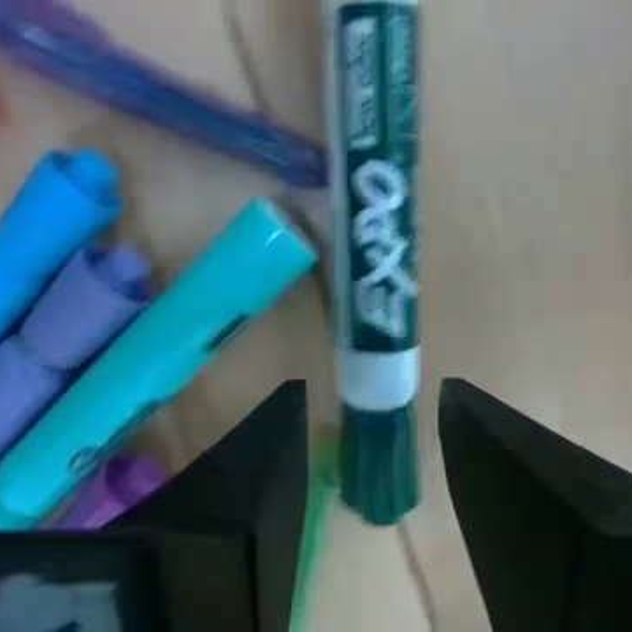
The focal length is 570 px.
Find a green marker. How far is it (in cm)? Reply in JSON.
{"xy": [374, 334], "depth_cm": 10.9}
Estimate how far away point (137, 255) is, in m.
0.13
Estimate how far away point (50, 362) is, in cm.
11.8
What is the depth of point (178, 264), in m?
0.13
